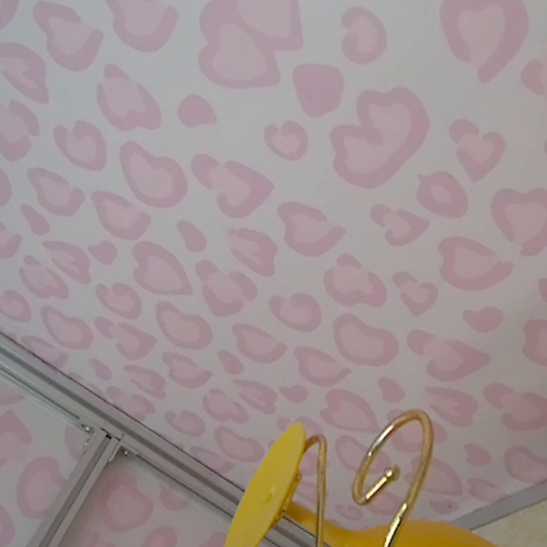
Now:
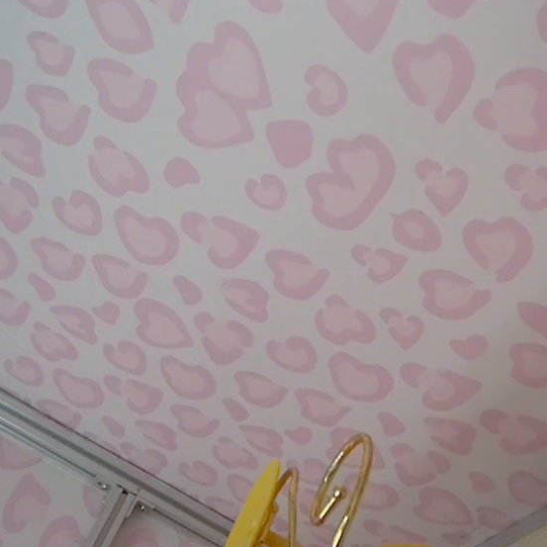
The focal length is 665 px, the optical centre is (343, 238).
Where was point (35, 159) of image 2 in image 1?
[38, 84]
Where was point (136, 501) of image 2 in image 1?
[120, 446]
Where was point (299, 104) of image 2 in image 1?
[332, 48]
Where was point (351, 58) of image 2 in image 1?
[395, 3]
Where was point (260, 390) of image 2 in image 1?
[258, 345]
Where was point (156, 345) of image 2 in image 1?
[153, 290]
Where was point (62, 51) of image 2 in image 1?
out of view
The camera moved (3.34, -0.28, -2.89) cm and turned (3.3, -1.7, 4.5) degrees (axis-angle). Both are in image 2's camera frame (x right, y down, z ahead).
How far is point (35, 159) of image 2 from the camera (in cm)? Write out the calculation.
Same point in image 1: (38, 84)
Lens distortion: small, but non-square pixels can throw off triangulation
Depth by eye ≈ 66.6 cm
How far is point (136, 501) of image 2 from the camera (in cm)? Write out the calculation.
Same point in image 1: (120, 446)
Lens distortion: small, but non-square pixels can throw off triangulation
Depth by eye ≈ 92.1 cm
